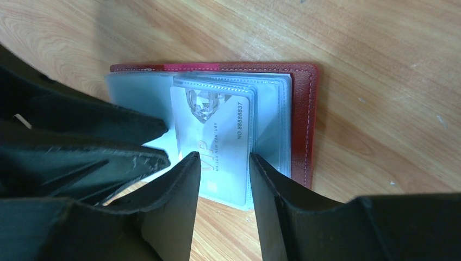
the red cover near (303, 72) L/R of the fingertips: Right.
gripper tip distance to the pale credit card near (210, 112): 1 inch.
